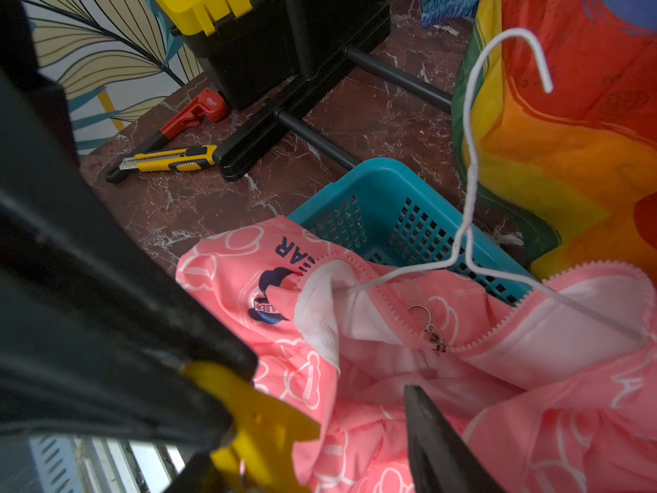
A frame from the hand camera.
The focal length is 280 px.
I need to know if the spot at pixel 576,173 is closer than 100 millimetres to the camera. No
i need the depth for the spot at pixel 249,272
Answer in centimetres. Around 18.3 centimetres
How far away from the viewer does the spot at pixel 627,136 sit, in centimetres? Around 17.0 centimetres
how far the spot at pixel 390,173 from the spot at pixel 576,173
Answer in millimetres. Around 142 millimetres
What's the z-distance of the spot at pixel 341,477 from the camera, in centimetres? Around 16.1 centimetres
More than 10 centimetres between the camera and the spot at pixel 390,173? Yes
